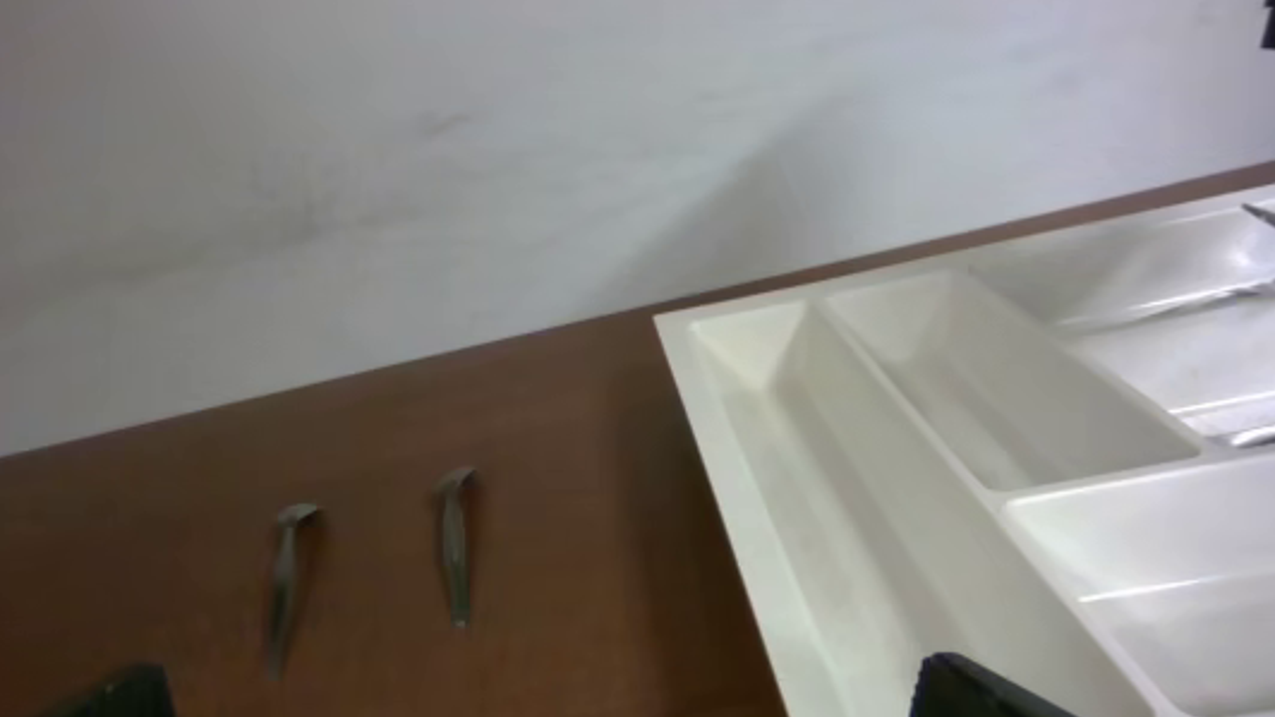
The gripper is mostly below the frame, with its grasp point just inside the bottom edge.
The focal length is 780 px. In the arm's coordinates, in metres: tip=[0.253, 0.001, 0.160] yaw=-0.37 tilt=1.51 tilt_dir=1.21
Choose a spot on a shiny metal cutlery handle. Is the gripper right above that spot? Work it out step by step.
Shiny metal cutlery handle: at (454, 521)
Where the gripper would land: below the image
Offset right in the image ≈ -0.089 m
Offset up in the image ≈ 0.277 m
Image right, in the arm's axes = (cos(yaw), sin(yaw)) = (cos(-0.37), sin(-0.37)) = (0.932, -0.362)
Image up, in the arm's axes = (-sin(yaw), cos(yaw)) = (0.362, 0.932)
Move = offset right · image right + offset up · image up = -0.089 · (0.932, -0.362) + 0.277 · (0.362, 0.932) = (0.017, 0.290) m
Target = tip + move = (0.253, 0.001) + (0.017, 0.290) = (0.270, 0.291) m
Distance to move = √(0.017² + 0.290²) = 0.290 m
Lined up (within 0.02 m)? 0.290 ≥ 0.02, so no
